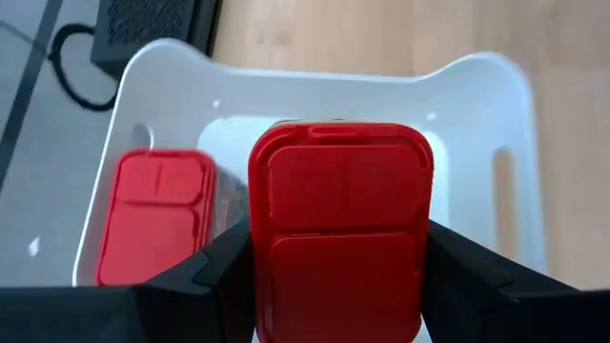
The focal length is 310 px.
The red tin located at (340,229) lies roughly 3.2 cm from the fingertips.
